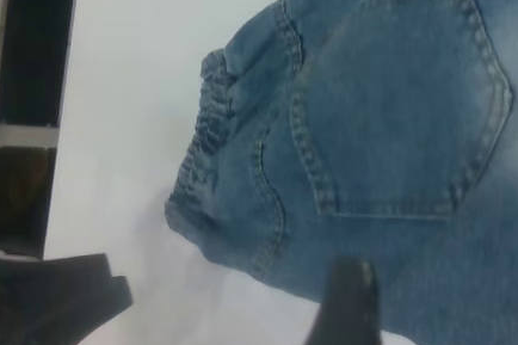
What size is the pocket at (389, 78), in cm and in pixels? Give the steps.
Real span: about 12.0 cm
Endpoints: (363, 2), (437, 217)
Span in the image = sqrt((437 - 363)^2 + (217 - 2)^2) = 227 px
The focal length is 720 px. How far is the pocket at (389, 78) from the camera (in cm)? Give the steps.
Distance = focal length * real span / span in the image = 720 * 12.0 / 227 = 38.1 cm
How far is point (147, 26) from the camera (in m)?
0.671
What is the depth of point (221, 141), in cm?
51.5
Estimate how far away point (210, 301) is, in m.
0.539
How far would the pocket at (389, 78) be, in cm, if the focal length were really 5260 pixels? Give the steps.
Distance = focal length * real span / span in the image = 5260 * 12.0 / 227 = 278.1 cm
